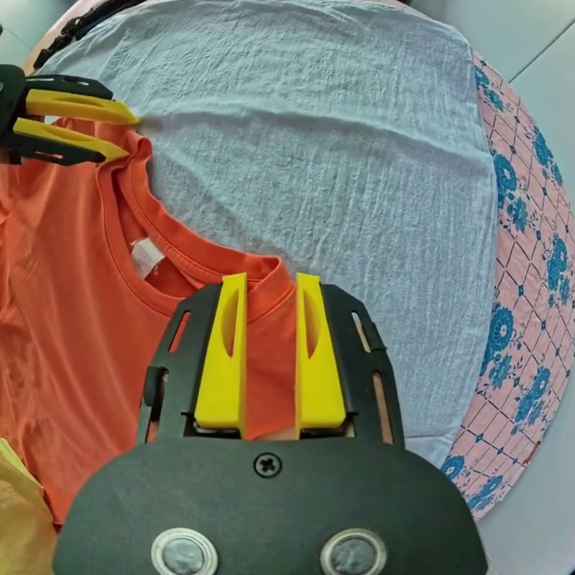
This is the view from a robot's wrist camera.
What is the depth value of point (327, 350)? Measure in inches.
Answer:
3 in
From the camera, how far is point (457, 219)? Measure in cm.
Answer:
17 cm
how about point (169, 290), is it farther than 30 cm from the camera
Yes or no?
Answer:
no
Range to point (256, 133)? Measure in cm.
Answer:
17 cm
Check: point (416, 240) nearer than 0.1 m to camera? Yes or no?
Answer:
no
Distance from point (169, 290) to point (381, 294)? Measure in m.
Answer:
0.17 m
